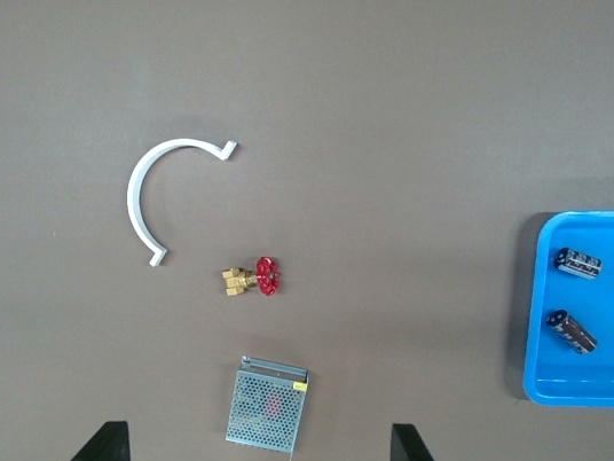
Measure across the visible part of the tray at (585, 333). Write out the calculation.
Real span ≈ 26.6 cm
Opposite edges: (585, 211), (585, 406)
Apparent span = 406 - 211 = 195 px
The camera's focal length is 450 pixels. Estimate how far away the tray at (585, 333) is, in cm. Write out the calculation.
Depth = focal length × real span / apparent span = 450 × 26.6 / 195 = 61.4 cm
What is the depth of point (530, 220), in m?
0.590
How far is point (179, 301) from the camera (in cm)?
63.9
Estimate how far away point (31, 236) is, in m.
0.634
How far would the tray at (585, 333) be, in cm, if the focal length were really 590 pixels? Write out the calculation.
Depth = focal length × real span / apparent span = 590 × 26.6 / 195 = 80.5 cm
